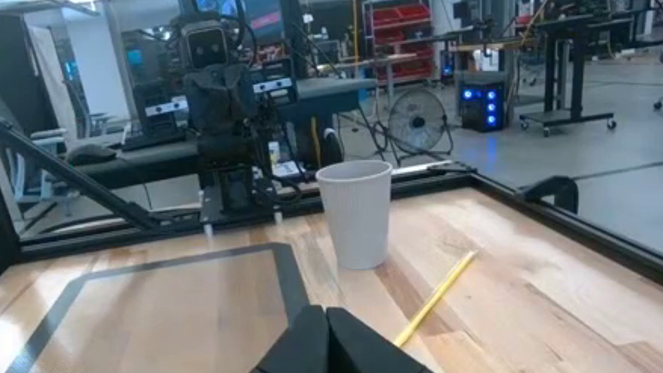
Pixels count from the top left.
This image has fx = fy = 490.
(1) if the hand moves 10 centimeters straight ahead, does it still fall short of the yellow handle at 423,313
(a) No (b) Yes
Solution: (b) Yes
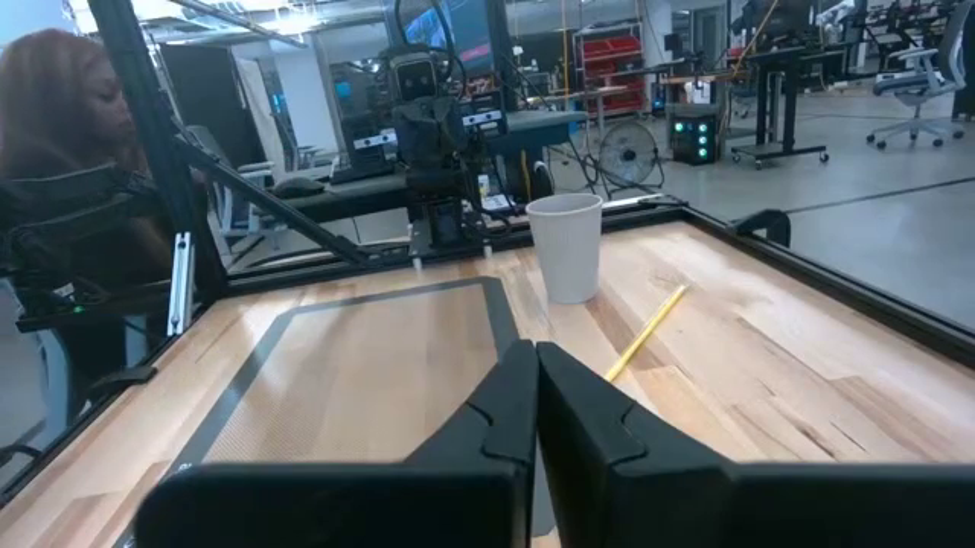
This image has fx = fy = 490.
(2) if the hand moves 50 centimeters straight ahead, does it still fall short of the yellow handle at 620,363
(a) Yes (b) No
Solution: (b) No
